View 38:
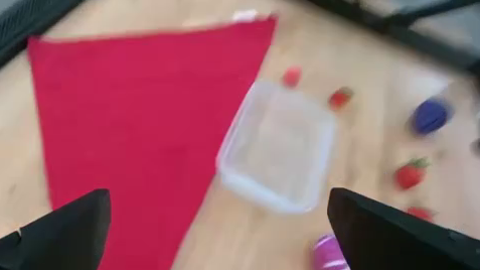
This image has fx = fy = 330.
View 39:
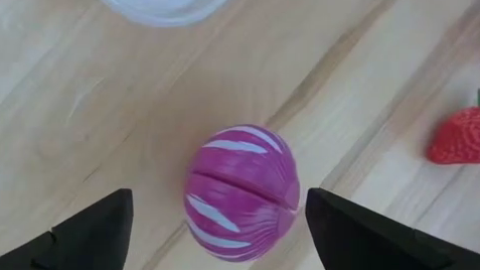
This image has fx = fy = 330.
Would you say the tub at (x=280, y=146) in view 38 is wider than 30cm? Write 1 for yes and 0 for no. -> 0
